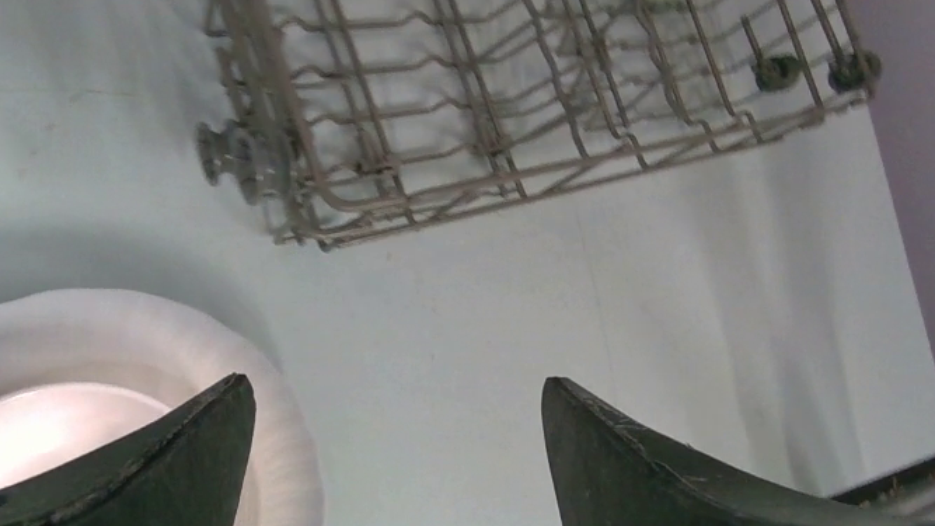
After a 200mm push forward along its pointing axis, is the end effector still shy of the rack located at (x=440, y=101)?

Yep

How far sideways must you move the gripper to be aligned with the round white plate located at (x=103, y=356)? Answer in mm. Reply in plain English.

The arm's lateral step to align the jaws with the round white plate located at (x=103, y=356) is 120mm to the left.

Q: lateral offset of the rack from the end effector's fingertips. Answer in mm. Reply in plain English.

The arm's lateral step to align the jaws with the rack is 28mm to the right.

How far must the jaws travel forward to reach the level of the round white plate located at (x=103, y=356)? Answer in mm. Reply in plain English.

Moving straight along its axis, the tool tip reaches the level of the round white plate located at (x=103, y=356) after 64mm.

